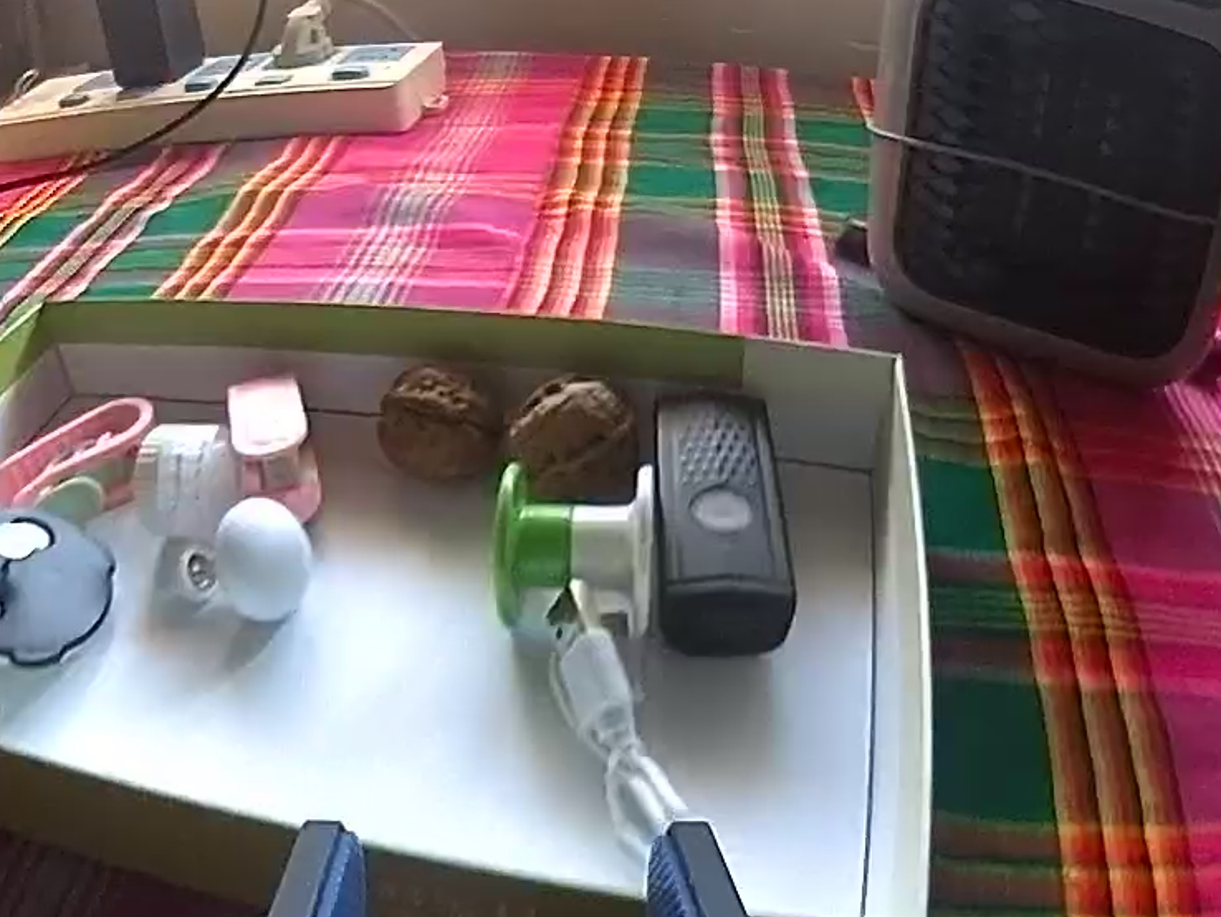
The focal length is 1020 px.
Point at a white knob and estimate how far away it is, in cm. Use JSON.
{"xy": [265, 556], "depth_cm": 20.8}
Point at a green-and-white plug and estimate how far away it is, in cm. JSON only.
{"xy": [561, 545], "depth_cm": 20.0}
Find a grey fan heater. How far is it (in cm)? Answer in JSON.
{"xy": [1067, 139], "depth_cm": 22.2}
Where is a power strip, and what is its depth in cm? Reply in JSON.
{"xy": [222, 91], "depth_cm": 43.9}
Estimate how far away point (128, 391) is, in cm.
28.3
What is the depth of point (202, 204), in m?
0.39
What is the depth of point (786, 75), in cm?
48.0
